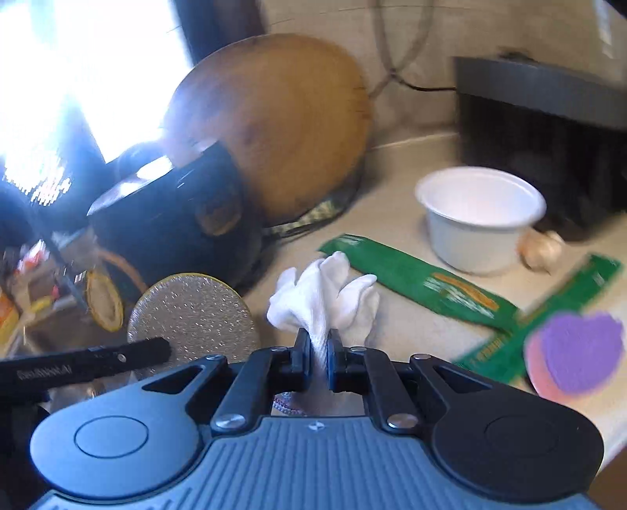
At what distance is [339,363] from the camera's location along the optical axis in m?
0.092

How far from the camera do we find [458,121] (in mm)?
421

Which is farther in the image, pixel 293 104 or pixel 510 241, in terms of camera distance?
pixel 293 104

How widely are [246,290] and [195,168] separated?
178mm

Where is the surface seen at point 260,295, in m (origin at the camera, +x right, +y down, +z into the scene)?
(-0.068, 0.037, 0.366)

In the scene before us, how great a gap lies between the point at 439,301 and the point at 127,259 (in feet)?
1.062

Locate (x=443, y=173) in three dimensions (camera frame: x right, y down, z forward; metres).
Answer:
(0.166, -0.118, 0.336)

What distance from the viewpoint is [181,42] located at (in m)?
0.465

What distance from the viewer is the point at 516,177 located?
0.956ft

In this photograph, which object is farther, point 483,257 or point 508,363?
point 483,257

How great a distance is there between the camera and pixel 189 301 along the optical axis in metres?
0.189

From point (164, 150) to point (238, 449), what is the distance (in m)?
0.294

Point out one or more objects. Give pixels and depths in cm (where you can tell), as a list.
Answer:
- dark appliance (549, 130)
- crumpled white tissue (325, 292)
- white empty cup (478, 220)
- garlic bulb (543, 249): 25.4 cm
- round wooden board (282, 122): 41.8 cm

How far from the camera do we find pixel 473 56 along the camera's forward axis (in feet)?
1.502

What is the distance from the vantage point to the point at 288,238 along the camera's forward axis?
460 mm

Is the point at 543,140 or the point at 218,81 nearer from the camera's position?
the point at 543,140

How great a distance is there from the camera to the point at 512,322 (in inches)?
8.71

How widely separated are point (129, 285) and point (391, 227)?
0.354m
